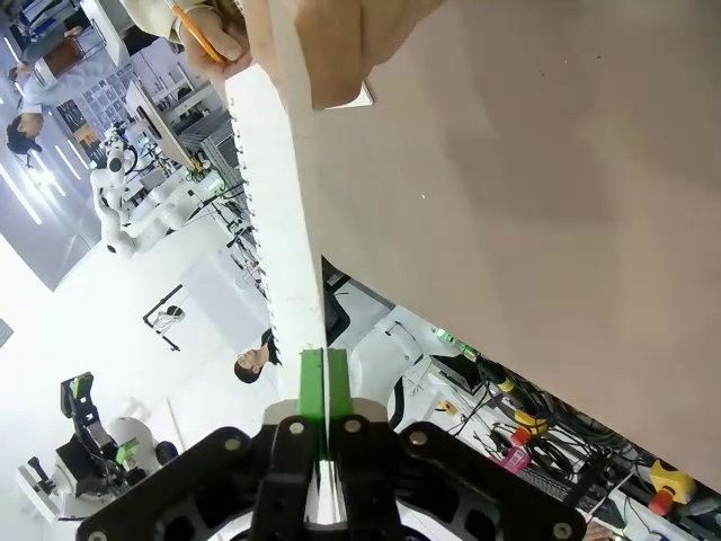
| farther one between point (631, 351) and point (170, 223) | point (170, 223) |
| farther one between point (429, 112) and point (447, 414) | point (447, 414) |
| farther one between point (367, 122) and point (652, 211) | point (367, 122) |
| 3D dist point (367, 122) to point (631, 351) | 0.297 meters |
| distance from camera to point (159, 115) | 1.658 meters |
